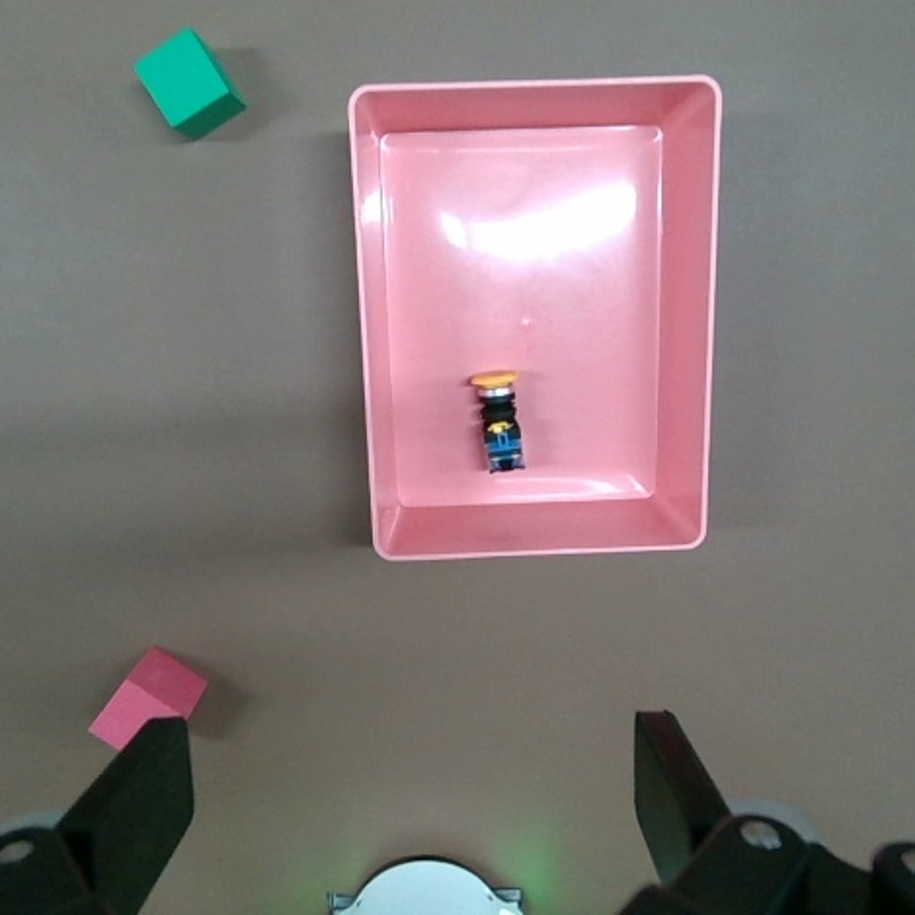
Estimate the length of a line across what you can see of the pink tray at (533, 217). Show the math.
Real size ≈ 32.4 cm
Opposite edges: (534, 83), (548, 553)
Size in the image = √((548 - 534)² + (553 - 83)²) = 470 px
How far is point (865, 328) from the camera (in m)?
0.612
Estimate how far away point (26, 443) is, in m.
0.623
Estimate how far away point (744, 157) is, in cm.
58.1
